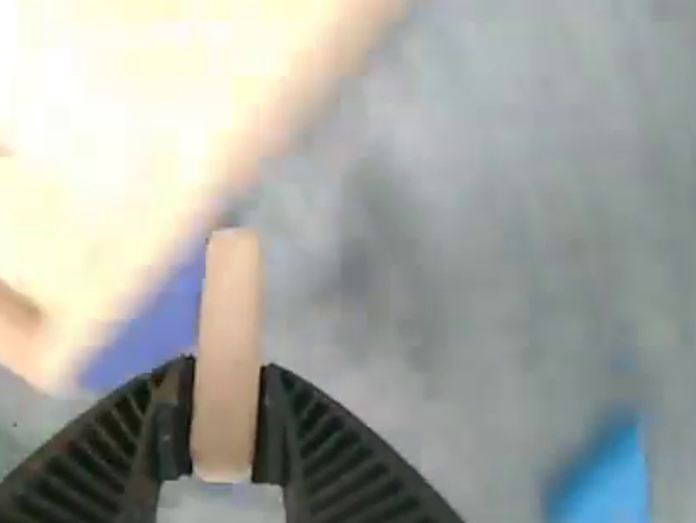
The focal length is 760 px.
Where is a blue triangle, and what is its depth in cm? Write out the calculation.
Position in the image: (600, 490)
Edge pixels: (548, 508), (649, 508)
Size in pixels = 649 - 548 = 101 px
True size ≈ 2.8 cm
Depth = focal length · true size / size in pixels = 760 · 2.8 / 101 = 21.1 cm
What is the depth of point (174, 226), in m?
0.160
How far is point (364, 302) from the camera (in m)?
0.179
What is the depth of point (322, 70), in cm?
15.1
